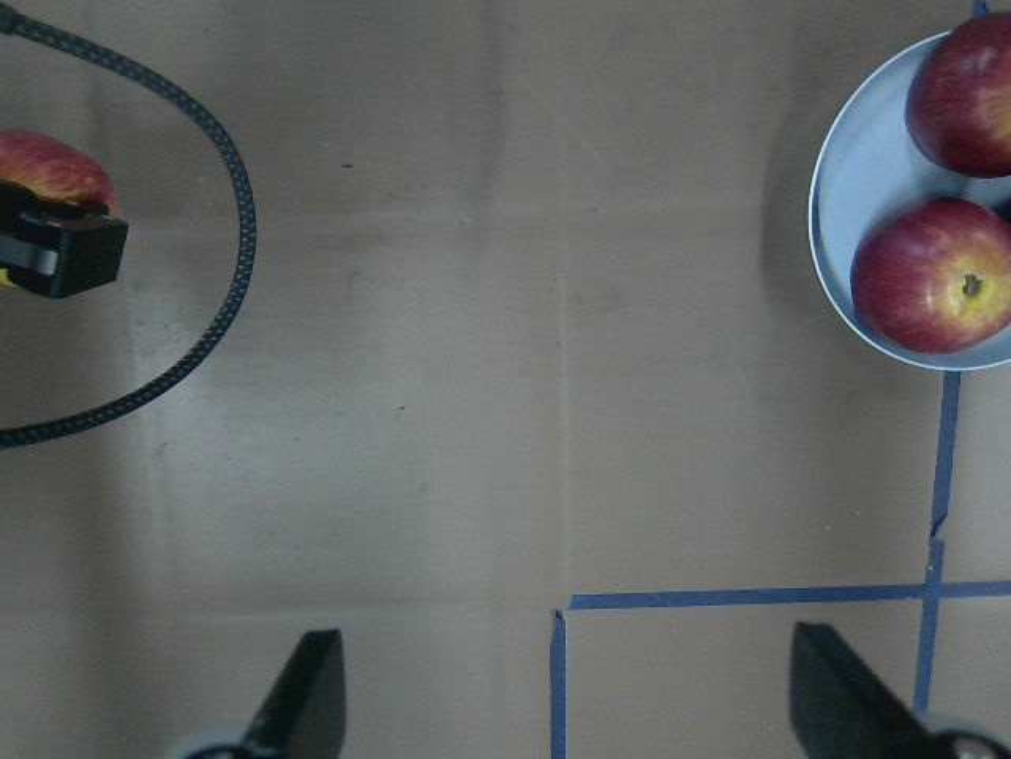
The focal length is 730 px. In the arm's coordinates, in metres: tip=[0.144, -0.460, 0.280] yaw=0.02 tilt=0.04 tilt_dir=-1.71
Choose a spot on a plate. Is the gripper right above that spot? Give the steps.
Plate: pixel (872, 173)
Where the gripper would land: (533, 415)
Error right in the image ≈ 0.190 m
Error up in the image ≈ 0.137 m
Image right, in the arm's axes = (cos(yaw), sin(yaw)) = (cos(0.02), sin(0.02)) = (1.000, 0.020)
Image up, in the arm's axes = (-sin(yaw), cos(yaw)) = (-0.020, 1.000)
Move = error right × image right + error up × image up = 0.190 × (1.000, 0.020) + 0.137 × (-0.020, 1.000) = (0.187, 0.141) m
New position = tip + move = (0.144, -0.460) + (0.187, 0.141) = (0.331, -0.319) m
Length of the move = √(0.187² + 0.141²) = 0.234 m
Lined up (within 0.02 m)? 0.234 ≥ 0.02, so no
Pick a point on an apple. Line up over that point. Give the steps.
Apple: pixel (932, 269)
Where the gripper would land: (533, 415)
Error right in the image ≈ 0.194 m
Error up in the image ≈ 0.083 m
Image right, in the arm's axes = (cos(yaw), sin(yaw)) = (cos(0.02), sin(0.02)) = (1.000, 0.020)
Image up, in the arm's axes = (-sin(yaw), cos(yaw)) = (-0.020, 1.000)
Move = error right × image right + error up × image up = 0.194 × (1.000, 0.020) + 0.083 × (-0.020, 1.000) = (0.192, 0.087) m
New position = tip + move = (0.144, -0.460) + (0.192, 0.087) = (0.336, -0.373) m
Length of the move = √(0.192² + 0.087²) = 0.211 m
Lined up before moving (within 0.02 m)? 0.211 ≥ 0.02, so no
